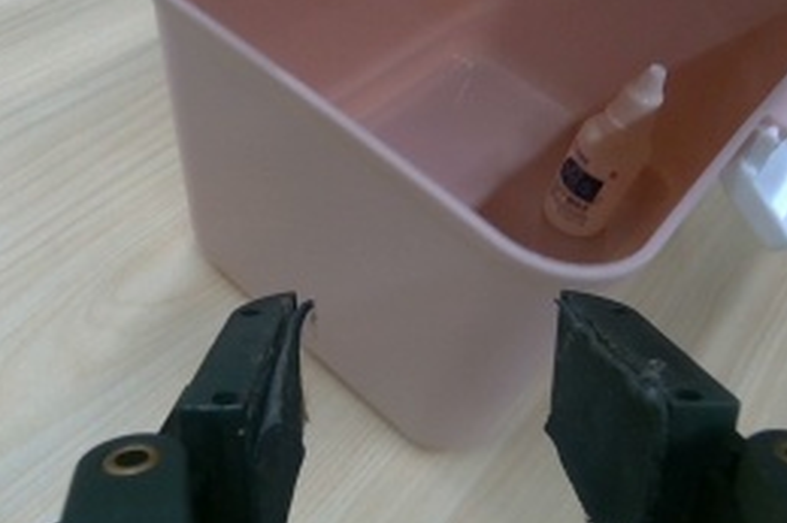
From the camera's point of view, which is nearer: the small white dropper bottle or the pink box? The small white dropper bottle.
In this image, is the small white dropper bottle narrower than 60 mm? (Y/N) Y.
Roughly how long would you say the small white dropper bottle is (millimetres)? Approximately 82 mm.
